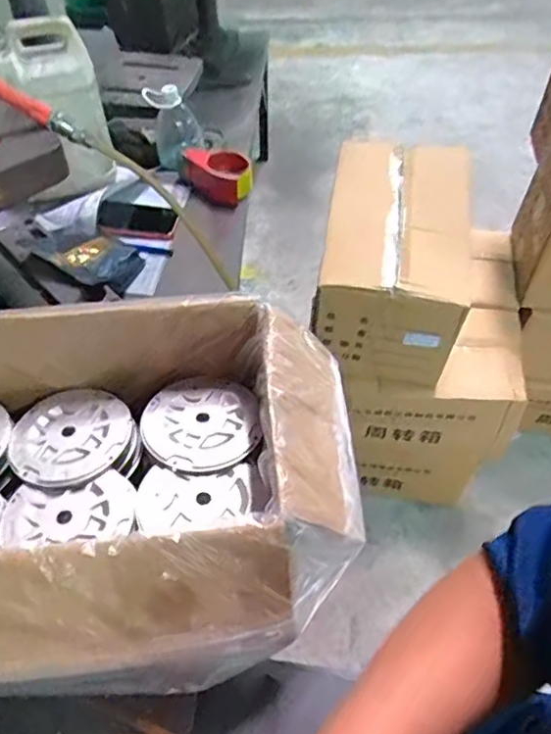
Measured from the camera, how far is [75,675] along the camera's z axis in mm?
477

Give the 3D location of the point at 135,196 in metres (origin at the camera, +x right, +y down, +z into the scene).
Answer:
(-0.247, -0.298, 1.048)

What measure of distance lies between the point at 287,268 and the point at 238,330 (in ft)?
4.875

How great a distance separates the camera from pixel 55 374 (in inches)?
26.65

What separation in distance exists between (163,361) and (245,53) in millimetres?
1477

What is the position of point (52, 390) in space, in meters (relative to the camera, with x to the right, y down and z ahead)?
(-0.271, 0.029, 0.702)

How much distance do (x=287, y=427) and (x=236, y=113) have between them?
1.572 metres

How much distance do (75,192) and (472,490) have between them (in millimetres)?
1132

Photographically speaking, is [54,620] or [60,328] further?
[60,328]

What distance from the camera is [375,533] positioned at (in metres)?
1.361

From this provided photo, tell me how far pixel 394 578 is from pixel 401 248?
2.482ft

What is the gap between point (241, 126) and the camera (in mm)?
1890

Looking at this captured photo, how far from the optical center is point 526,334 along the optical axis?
1277mm

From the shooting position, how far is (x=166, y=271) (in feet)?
3.198

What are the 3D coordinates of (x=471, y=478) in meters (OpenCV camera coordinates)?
(0.492, 0.283, 1.463)

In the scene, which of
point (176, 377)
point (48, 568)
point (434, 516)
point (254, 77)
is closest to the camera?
point (48, 568)

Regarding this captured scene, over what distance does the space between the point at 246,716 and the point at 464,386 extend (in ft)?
2.360

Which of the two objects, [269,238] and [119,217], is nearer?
[119,217]

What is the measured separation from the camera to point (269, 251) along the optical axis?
206.6 centimetres

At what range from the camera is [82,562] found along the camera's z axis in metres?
0.454

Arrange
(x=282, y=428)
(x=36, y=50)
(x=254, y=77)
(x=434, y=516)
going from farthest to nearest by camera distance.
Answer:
(x=254, y=77)
(x=434, y=516)
(x=36, y=50)
(x=282, y=428)

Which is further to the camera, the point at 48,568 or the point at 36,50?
the point at 36,50

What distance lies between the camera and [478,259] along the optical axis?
131.5 centimetres
